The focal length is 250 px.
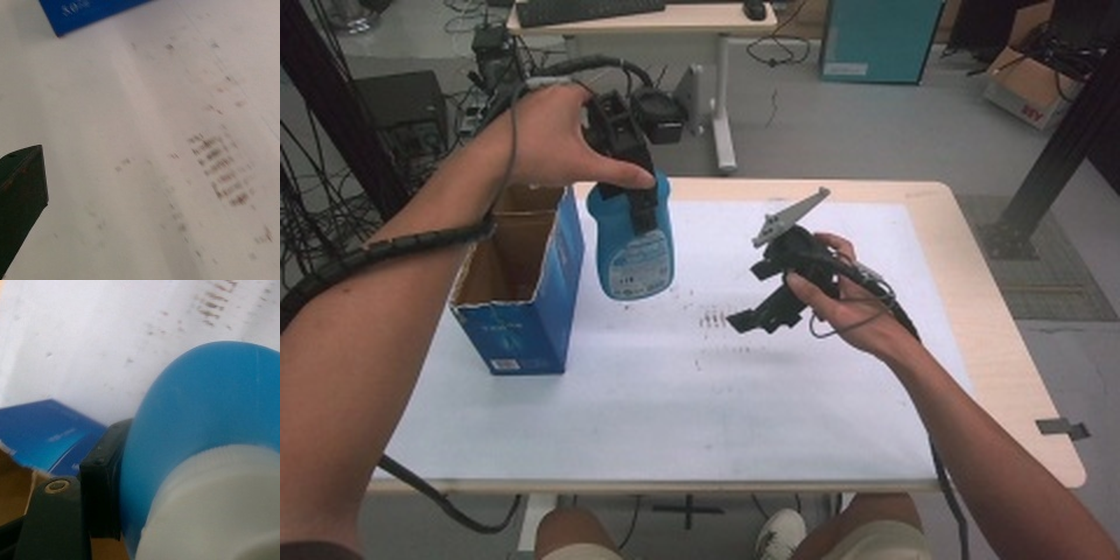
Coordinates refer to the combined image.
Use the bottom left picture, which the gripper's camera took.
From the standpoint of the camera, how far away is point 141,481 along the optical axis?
8.6 centimetres

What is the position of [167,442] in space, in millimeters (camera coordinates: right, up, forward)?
(9, -7, 83)

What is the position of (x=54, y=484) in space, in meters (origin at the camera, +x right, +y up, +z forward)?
(-0.027, -0.021, 0.088)

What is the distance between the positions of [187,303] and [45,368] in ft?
0.731

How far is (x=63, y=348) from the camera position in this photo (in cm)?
38.0

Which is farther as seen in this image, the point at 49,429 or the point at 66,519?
the point at 49,429

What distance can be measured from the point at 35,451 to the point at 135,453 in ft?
0.651

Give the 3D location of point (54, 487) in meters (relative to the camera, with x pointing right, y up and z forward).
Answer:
(-0.027, -0.022, 0.088)

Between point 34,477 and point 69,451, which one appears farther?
point 69,451

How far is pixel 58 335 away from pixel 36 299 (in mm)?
55

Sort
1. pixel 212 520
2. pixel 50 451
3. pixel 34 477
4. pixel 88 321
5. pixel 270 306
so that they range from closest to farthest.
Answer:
1. pixel 212 520
2. pixel 34 477
3. pixel 50 451
4. pixel 270 306
5. pixel 88 321

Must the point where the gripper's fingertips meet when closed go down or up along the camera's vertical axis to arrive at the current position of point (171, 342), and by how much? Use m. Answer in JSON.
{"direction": "up", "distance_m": 0.112}

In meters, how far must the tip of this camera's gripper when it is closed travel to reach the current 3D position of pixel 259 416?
0.037

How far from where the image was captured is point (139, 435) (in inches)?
3.57

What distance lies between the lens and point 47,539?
6.6cm

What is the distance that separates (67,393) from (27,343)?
8.9 centimetres

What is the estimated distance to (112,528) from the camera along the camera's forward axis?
9.2 centimetres

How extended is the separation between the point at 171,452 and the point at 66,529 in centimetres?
3.6

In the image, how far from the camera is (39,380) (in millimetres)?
400

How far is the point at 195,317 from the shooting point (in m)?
0.325

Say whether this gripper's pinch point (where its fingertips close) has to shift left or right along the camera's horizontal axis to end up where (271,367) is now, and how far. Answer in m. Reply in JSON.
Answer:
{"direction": "right", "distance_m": 0.017}

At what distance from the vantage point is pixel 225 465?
0.063 m

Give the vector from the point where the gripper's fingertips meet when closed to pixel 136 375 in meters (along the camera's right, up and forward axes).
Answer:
(-0.031, 0.071, 0.251)

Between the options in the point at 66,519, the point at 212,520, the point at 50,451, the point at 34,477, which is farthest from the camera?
the point at 50,451

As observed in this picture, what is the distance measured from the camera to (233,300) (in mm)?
309

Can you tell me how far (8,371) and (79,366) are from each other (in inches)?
4.36

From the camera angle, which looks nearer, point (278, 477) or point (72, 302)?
point (278, 477)
